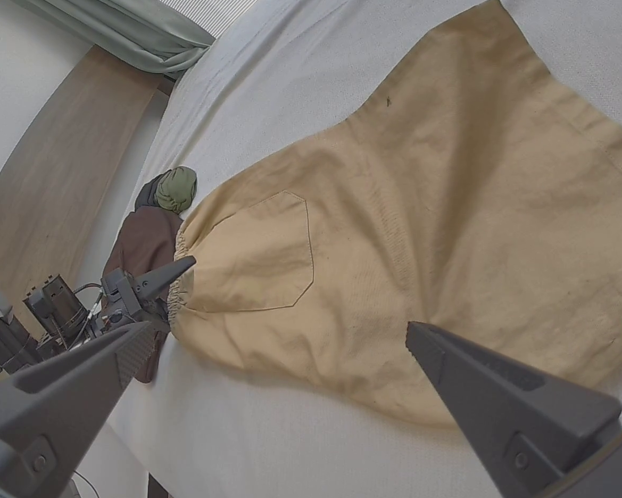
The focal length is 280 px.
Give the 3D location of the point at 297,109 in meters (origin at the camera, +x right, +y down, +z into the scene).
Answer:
(-0.016, -0.194, 0.356)

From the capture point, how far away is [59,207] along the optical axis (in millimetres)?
719

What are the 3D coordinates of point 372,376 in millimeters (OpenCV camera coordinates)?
(41, 86, 182)

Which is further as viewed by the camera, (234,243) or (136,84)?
(136,84)

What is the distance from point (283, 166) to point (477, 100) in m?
0.20

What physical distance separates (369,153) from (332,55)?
217 millimetres

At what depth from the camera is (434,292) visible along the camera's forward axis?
18.8cm

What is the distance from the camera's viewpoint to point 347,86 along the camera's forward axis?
0.985 feet

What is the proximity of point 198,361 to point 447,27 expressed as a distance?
443 millimetres

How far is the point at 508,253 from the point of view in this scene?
0.16 metres

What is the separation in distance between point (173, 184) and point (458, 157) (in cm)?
50.9

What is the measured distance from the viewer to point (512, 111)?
0.16 meters

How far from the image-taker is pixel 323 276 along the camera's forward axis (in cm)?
25.6

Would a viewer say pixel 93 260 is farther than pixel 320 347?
Yes

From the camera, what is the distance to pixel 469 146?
17.1cm

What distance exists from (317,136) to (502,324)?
23.3 centimetres

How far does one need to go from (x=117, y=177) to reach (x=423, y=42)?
3.889 feet

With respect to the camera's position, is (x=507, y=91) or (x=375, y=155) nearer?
(x=507, y=91)

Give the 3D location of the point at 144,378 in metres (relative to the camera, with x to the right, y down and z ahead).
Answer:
(-0.256, 0.219, 0.387)

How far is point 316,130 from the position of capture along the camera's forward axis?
317mm

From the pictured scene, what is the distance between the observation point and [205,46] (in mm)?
1012

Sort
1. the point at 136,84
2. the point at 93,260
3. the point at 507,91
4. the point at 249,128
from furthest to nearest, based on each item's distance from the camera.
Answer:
1. the point at 136,84
2. the point at 93,260
3. the point at 249,128
4. the point at 507,91

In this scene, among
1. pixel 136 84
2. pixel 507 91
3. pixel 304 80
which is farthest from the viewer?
pixel 136 84
